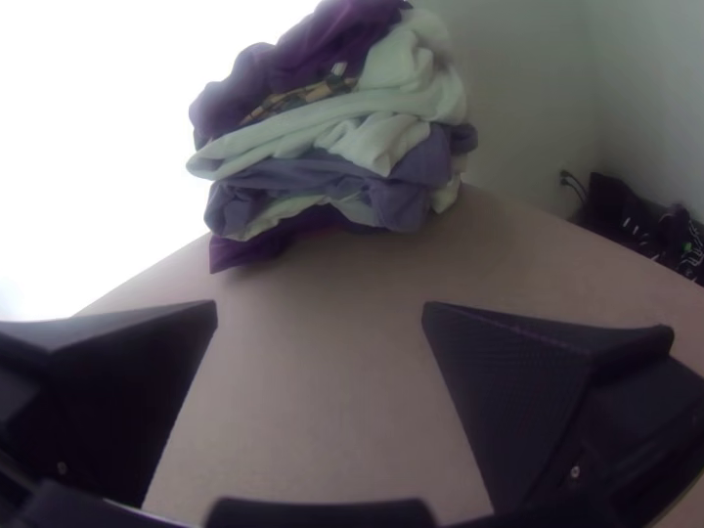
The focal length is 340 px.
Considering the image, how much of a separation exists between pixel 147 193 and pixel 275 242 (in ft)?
1.334

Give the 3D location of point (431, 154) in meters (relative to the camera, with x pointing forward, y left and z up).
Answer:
(0.255, -0.065, 0.086)

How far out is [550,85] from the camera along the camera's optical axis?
89.6 cm

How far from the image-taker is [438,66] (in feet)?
0.803

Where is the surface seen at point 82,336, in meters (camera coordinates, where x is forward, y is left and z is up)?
(0.047, 0.049, -0.015)

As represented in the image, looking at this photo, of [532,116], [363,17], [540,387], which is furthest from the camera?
[532,116]

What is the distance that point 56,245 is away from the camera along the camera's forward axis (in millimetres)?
522

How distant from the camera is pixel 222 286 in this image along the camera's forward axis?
368 mm

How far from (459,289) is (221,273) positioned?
0.283 m

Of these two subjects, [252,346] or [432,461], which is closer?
[432,461]

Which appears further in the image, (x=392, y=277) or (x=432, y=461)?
(x=392, y=277)

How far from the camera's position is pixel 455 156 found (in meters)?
0.298

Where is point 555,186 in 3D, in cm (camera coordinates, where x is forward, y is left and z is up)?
(112.3, -81.1, 27.8)

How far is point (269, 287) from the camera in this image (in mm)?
336

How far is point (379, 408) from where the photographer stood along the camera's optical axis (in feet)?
0.634

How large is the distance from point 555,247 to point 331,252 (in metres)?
0.218

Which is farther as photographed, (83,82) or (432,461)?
(83,82)

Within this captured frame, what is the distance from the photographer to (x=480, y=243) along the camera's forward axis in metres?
0.278

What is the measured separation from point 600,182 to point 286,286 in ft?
5.009

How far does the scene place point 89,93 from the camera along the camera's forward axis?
43.9cm

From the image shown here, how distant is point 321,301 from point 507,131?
0.920 metres

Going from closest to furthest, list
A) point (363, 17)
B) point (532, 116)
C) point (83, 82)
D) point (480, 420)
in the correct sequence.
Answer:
1. point (480, 420)
2. point (363, 17)
3. point (83, 82)
4. point (532, 116)

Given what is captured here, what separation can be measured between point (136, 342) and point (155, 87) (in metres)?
0.653
